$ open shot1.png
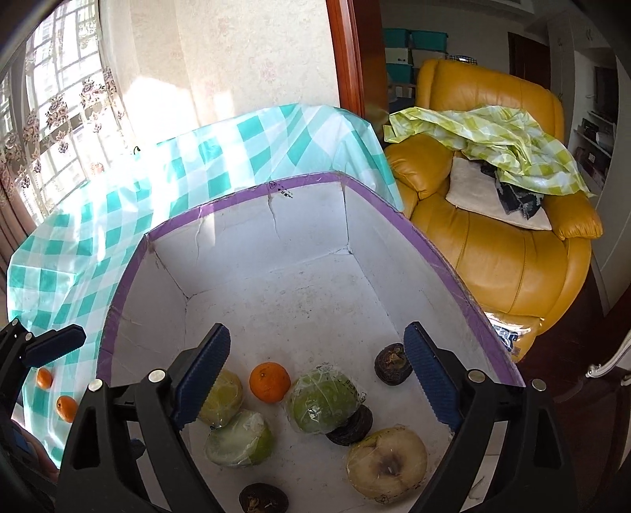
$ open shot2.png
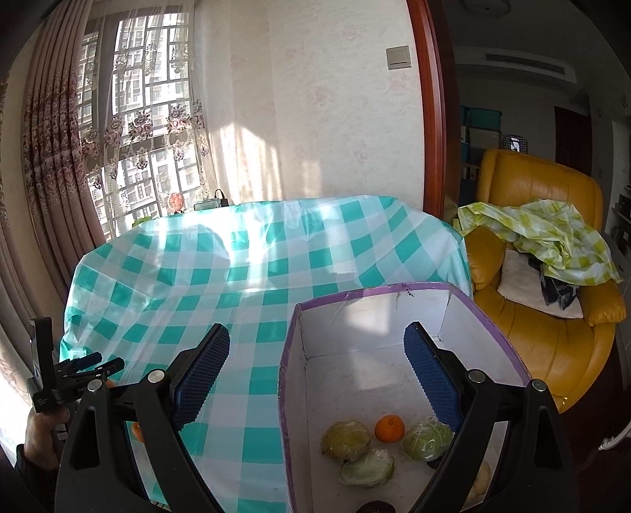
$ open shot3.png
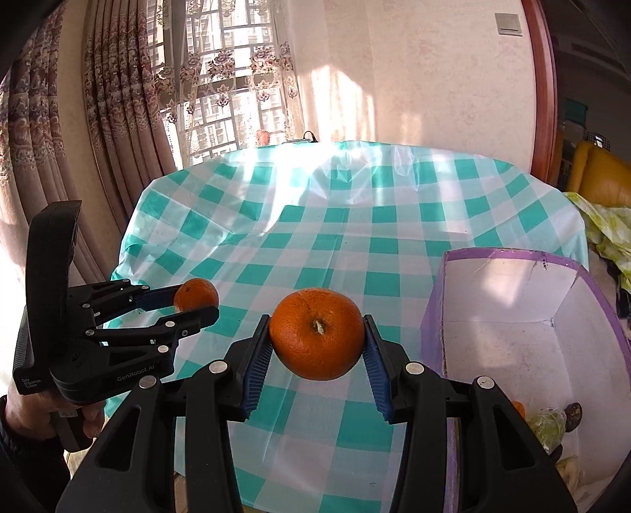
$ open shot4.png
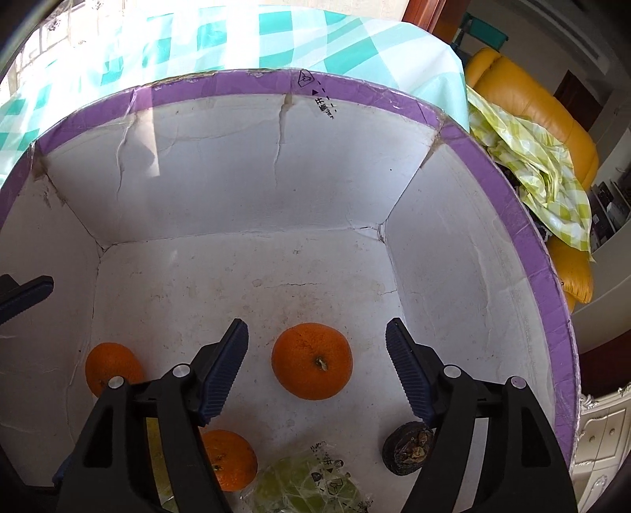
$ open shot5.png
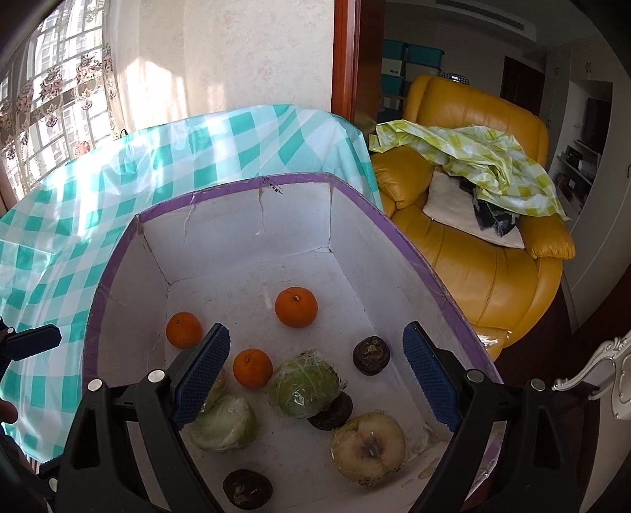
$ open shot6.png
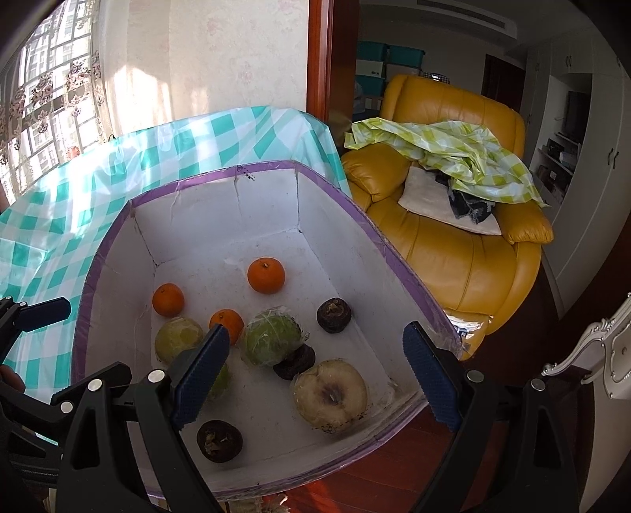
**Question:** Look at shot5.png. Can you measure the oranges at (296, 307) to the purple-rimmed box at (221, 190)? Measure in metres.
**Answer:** 0.155 m

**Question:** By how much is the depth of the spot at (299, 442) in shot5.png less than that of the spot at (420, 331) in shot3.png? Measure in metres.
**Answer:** 0.124 m

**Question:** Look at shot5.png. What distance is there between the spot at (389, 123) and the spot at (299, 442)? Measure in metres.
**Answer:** 1.008 m

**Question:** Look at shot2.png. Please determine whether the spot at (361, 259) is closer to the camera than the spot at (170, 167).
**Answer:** yes

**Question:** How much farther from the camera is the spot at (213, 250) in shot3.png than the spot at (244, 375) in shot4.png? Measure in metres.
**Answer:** 0.382 m

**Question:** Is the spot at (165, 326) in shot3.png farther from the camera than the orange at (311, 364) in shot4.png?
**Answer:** yes

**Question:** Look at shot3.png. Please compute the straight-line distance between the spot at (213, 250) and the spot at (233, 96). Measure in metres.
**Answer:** 1.100 m

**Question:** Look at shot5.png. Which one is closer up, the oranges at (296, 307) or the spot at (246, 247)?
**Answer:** the oranges at (296, 307)

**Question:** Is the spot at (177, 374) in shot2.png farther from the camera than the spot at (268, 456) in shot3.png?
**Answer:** no

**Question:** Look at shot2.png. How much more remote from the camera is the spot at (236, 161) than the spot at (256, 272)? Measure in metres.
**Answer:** 0.431 m

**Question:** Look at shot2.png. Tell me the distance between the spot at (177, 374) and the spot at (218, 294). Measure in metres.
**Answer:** 0.538 m

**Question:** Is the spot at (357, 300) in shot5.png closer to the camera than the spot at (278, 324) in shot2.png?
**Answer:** yes

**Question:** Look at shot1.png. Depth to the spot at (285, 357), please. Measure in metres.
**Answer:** 0.234 m

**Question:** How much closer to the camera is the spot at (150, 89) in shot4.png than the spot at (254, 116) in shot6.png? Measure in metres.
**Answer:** 0.459 m

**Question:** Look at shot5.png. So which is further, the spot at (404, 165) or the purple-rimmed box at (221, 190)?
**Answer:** the spot at (404, 165)

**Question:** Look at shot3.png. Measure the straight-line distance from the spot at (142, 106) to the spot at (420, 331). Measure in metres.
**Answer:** 1.184 m

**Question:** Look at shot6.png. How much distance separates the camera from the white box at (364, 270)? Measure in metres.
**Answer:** 0.225 m

